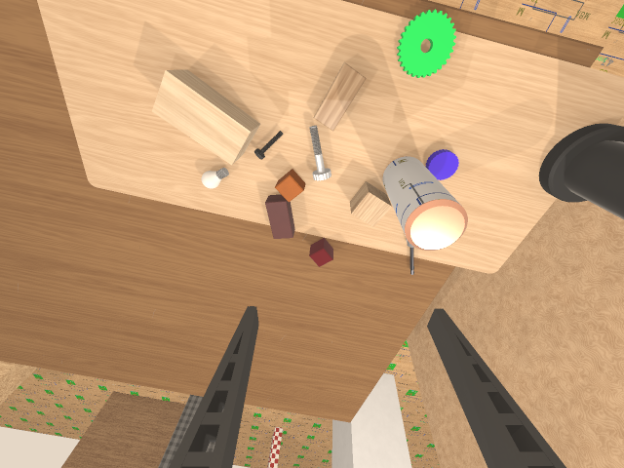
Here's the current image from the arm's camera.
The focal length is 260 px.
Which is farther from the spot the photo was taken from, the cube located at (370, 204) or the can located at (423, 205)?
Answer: the cube
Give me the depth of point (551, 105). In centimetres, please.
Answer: 28.4 cm
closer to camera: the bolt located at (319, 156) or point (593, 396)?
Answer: the bolt located at (319, 156)
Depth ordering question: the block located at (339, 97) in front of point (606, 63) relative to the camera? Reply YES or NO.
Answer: YES
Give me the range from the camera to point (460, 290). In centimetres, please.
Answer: 77.7 cm
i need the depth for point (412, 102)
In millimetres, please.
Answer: 292 mm
